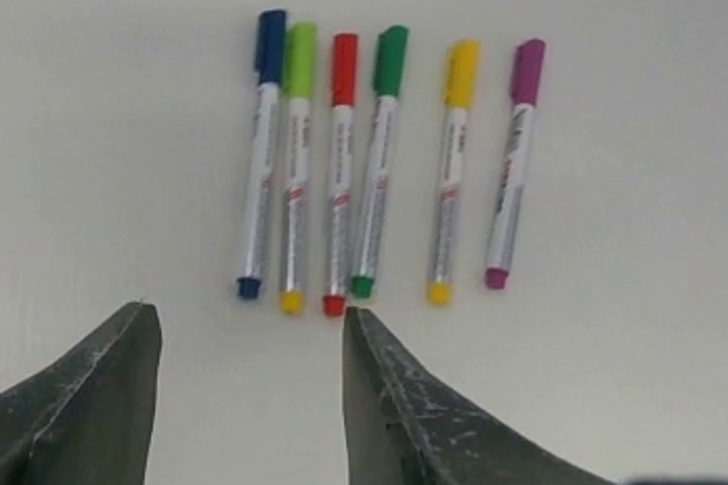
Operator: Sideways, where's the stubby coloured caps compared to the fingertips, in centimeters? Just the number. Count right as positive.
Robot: +4.9
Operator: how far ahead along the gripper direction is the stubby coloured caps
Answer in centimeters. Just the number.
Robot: 24.3
